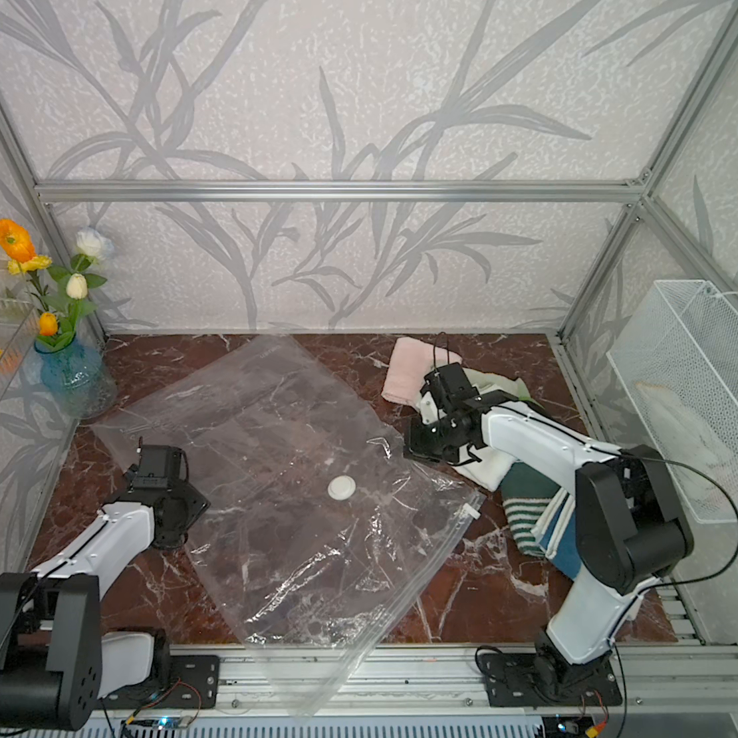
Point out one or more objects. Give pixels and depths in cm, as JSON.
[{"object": "blue glass vase", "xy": [74, 375], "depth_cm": 98.6}, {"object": "orange white artificial flowers", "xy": [63, 289], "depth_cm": 91.1}]
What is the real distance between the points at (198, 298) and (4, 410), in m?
0.48
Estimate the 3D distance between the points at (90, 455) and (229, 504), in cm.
32.2
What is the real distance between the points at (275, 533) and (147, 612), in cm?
24.9
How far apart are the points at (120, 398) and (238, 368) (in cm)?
27.3
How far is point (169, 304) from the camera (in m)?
1.21
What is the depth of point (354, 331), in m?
1.26
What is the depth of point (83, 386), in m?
1.00
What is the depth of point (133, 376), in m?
1.15
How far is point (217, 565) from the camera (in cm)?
86.9
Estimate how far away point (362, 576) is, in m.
0.84
